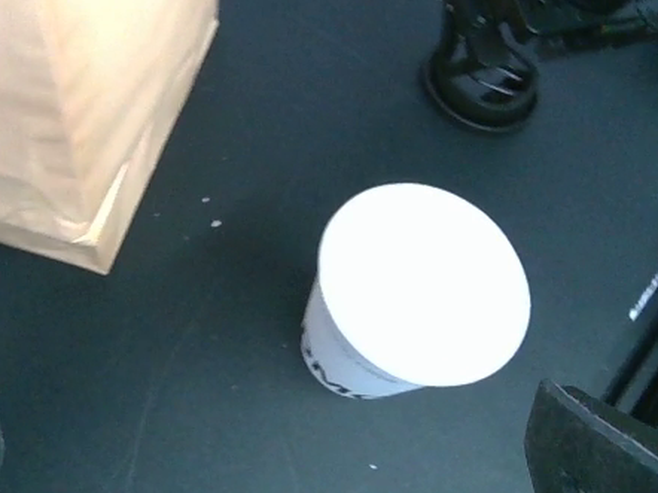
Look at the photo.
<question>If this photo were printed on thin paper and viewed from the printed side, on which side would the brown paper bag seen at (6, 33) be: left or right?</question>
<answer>left</answer>
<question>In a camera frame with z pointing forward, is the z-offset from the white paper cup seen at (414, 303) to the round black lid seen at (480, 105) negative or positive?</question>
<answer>positive</answer>
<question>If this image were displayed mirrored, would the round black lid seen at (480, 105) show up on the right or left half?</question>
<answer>left</answer>
